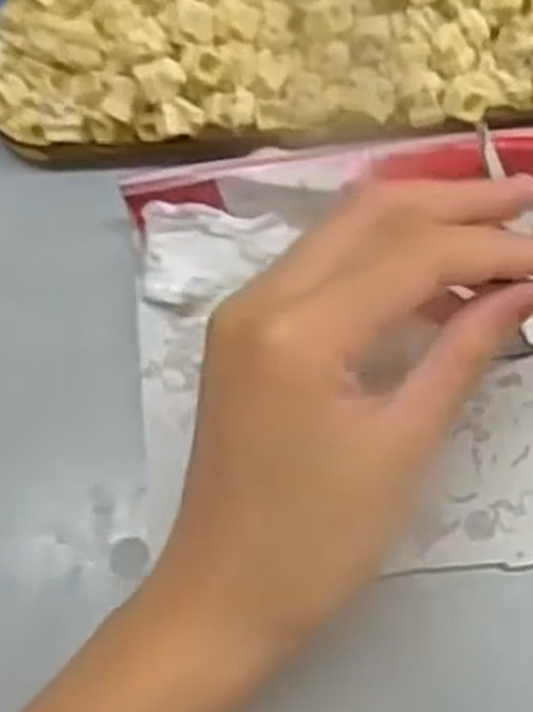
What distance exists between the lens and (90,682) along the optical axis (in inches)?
10.71

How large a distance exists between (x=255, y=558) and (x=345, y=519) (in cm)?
2.3

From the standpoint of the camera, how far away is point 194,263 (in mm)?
355

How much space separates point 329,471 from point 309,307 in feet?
0.13

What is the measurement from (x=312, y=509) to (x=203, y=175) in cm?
13.4

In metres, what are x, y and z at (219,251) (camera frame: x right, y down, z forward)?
(-0.015, -0.034, 0.357)

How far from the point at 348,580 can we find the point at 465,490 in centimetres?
7.4

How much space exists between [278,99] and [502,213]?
0.11 meters

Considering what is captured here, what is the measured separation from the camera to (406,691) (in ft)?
1.03

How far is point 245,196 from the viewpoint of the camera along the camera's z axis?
349mm

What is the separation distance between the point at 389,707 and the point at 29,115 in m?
0.23

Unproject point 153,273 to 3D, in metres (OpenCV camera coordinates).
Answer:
(-0.036, -0.027, 0.355)

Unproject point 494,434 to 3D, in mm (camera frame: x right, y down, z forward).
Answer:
(70, 24, 329)

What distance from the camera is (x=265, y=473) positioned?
10.20 inches

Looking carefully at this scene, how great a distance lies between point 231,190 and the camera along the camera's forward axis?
35.0cm

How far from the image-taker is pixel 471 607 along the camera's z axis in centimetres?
31.6

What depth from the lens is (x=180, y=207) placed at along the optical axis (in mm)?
354

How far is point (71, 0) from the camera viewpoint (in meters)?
0.37
